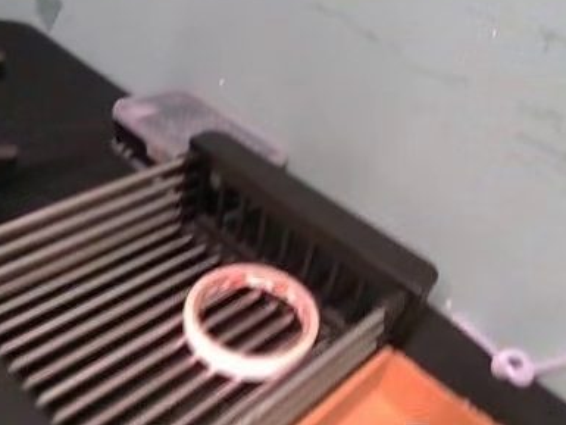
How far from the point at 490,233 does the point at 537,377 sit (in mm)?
112

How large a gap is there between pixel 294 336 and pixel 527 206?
178 mm

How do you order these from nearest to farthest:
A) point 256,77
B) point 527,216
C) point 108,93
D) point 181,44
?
point 527,216 → point 256,77 → point 181,44 → point 108,93

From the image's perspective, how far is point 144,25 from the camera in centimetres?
64.0

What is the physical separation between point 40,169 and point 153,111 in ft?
0.392

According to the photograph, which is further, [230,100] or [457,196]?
[230,100]

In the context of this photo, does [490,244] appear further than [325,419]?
Yes

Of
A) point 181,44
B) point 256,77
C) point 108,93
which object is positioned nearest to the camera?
point 256,77

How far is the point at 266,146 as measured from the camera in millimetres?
545

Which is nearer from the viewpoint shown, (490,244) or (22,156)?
(490,244)

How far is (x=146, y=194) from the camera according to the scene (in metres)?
0.433

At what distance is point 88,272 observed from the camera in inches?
16.63

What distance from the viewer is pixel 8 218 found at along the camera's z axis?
476mm

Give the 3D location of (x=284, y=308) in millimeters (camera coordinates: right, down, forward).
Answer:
(1, 71, 423)

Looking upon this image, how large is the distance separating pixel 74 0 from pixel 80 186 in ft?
1.057

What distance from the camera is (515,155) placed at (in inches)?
15.05

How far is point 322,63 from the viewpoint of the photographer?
1.567 feet

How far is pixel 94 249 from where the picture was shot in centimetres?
41.9

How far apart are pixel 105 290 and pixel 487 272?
0.918 ft

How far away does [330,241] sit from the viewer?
0.384 metres

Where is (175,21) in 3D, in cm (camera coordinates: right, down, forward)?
(-10.8, -19.0, 59.8)

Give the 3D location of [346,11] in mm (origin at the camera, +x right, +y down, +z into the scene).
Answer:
(46, -148, 445)

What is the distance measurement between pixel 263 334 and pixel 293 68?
23.2 centimetres
